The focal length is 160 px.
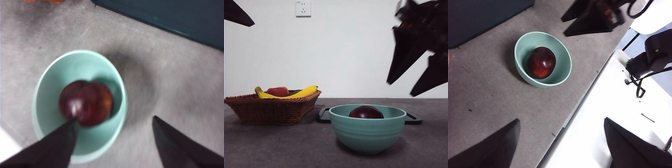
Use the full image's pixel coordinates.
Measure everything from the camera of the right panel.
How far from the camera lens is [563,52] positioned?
353 mm

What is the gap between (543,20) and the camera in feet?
1.392

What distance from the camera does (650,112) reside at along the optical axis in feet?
1.608

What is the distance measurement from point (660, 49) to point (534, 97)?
31.9 centimetres

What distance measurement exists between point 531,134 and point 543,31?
0.838 feet

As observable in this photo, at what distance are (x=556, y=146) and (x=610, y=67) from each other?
0.286m

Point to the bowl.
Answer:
(523, 68)

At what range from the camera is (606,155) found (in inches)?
14.36

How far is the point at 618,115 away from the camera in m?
0.426

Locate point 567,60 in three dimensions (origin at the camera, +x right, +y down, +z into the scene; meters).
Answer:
(0.011, -0.053, 0.346)

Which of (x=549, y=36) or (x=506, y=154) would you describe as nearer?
(x=506, y=154)

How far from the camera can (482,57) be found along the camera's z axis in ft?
1.025

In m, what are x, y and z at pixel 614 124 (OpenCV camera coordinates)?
(0.034, 0.027, 0.106)

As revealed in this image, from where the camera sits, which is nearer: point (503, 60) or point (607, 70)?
point (503, 60)

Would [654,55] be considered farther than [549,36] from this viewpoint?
Yes

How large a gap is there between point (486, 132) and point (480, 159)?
0.223 meters

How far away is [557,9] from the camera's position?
465 mm

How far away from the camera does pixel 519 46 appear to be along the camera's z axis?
315 mm
